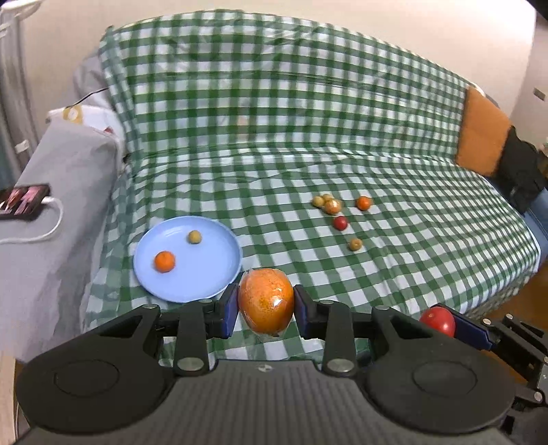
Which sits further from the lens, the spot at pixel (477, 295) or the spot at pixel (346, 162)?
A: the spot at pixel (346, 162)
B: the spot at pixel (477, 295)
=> A
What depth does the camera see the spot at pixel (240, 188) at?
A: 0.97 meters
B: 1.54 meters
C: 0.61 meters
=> C
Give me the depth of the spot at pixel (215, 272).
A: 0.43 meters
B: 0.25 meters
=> A
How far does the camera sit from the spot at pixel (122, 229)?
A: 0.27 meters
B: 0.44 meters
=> B
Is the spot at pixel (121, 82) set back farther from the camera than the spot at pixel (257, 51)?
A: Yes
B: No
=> B
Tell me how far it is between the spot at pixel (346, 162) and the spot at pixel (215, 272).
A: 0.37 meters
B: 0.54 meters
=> B
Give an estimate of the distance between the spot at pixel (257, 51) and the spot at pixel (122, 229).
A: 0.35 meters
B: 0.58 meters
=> B
